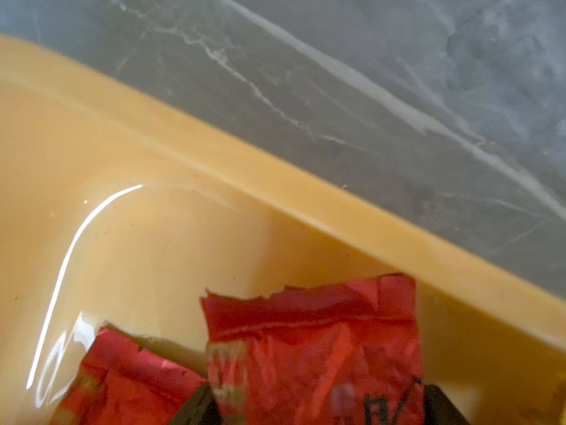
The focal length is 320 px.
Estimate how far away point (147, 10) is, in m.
0.108
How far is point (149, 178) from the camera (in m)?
0.104
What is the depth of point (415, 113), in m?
0.105
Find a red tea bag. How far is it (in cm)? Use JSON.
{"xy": [314, 355], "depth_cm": 7.2}
